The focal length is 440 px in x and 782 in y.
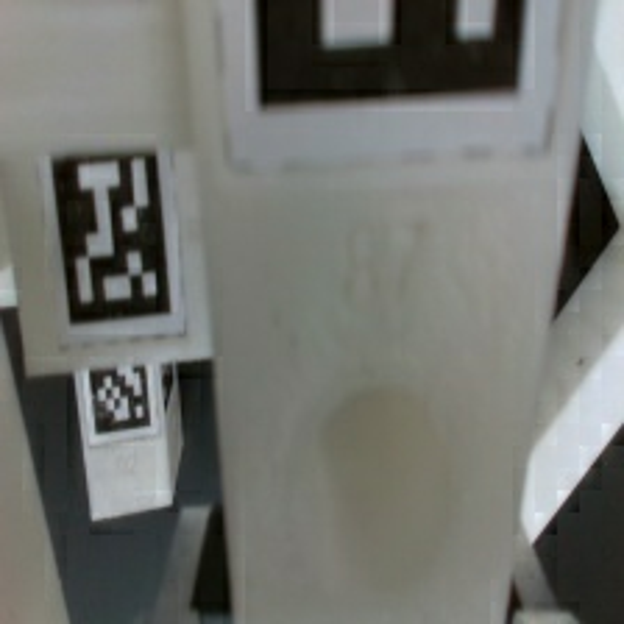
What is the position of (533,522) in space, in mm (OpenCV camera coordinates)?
(87, 49, 177)

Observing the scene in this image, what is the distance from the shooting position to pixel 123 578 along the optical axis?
0.211m

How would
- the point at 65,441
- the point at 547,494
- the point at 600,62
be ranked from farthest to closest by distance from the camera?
1. the point at 65,441
2. the point at 547,494
3. the point at 600,62

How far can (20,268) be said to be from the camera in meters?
0.081

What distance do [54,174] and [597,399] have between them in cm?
18.3

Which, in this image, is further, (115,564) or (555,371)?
(115,564)

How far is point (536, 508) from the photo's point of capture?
177mm

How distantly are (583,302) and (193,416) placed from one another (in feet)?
0.563

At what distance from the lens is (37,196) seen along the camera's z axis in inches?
3.15

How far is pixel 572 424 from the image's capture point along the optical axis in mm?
172

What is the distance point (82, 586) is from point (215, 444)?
77 mm

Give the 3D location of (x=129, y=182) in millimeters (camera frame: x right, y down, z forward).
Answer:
(-34, -13, 81)

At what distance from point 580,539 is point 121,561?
223 millimetres

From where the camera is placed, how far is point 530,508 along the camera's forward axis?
177mm

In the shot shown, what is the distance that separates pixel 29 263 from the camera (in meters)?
0.081

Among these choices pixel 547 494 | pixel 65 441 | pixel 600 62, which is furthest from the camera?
pixel 65 441

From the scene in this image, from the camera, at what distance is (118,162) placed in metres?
0.080

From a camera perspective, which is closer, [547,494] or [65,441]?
[547,494]

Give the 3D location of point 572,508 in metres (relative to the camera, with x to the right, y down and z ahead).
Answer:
(0.125, 0.055, 0.215)

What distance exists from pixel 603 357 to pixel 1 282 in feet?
0.622

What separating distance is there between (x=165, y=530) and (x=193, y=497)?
1.7 centimetres

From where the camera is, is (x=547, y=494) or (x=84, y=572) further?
(x=84, y=572)

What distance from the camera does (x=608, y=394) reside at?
0.170 metres
